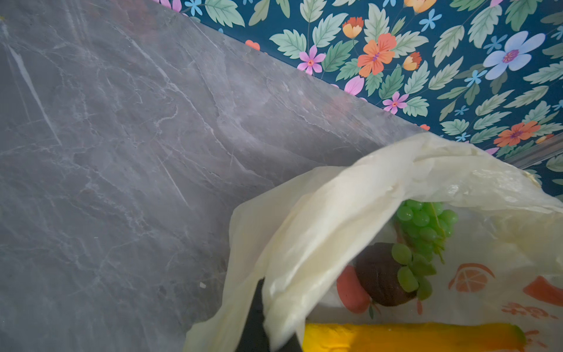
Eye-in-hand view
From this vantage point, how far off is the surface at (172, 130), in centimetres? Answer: 23.6
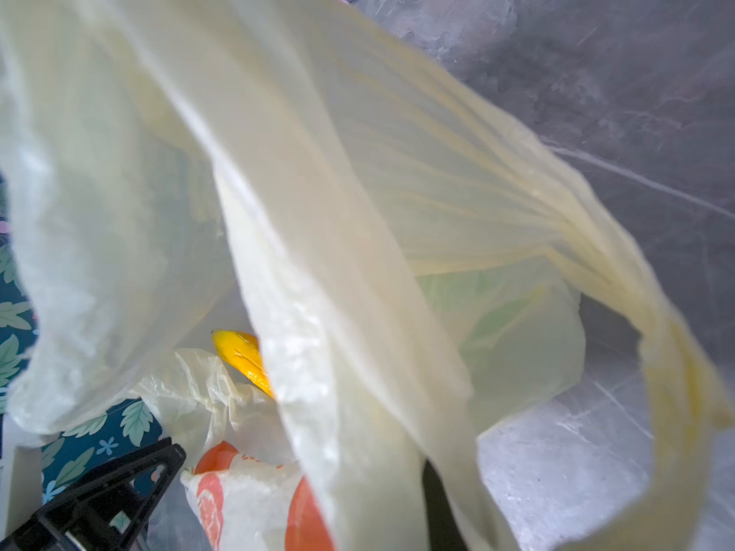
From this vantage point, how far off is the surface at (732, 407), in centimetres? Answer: 11.1
